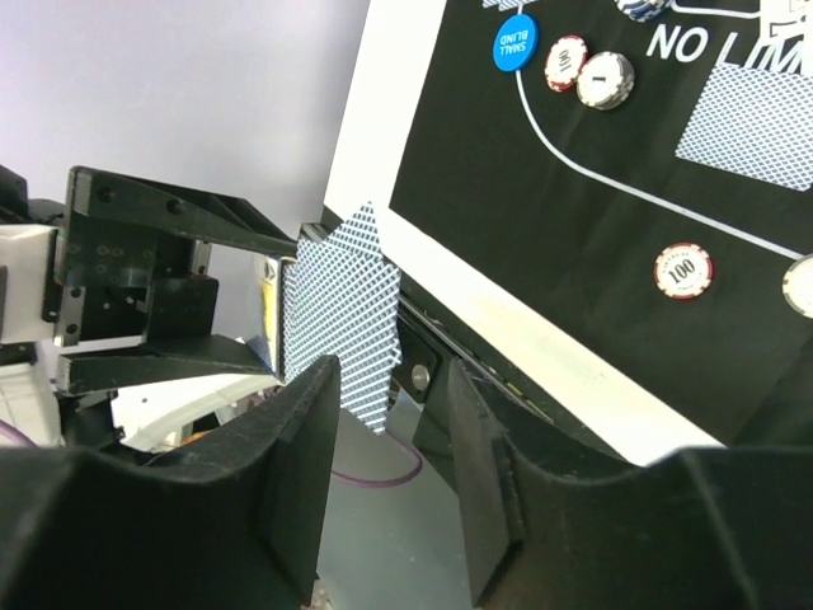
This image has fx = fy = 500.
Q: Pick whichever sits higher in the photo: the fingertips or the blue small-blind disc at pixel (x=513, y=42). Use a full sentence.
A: The blue small-blind disc at pixel (x=513, y=42) is higher in the photo.
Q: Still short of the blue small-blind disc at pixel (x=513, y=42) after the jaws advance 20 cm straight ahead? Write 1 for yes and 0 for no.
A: 1
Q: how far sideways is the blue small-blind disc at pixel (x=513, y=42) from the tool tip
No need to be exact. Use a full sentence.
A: The lateral move that lines the hand up with the blue small-blind disc at pixel (x=513, y=42) is 0.11 m to the right.
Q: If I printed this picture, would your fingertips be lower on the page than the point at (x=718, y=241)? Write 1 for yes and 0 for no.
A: 1.
